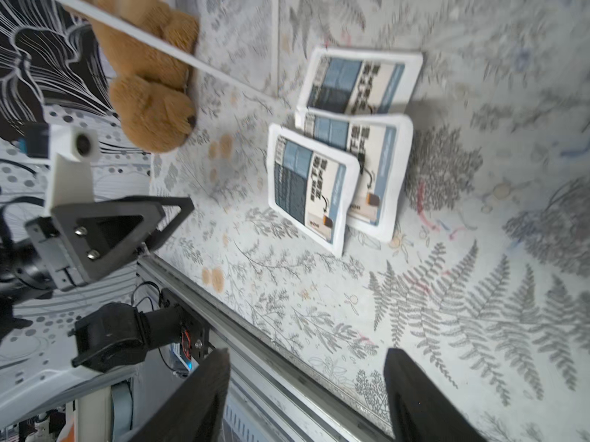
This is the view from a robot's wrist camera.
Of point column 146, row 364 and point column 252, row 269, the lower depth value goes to point column 252, row 269.
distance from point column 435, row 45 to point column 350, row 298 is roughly 8.4 inches
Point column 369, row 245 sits 8.9 inches from the camera.
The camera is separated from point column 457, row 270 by 7.0 inches.
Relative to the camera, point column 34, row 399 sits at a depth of 13.9 inches.
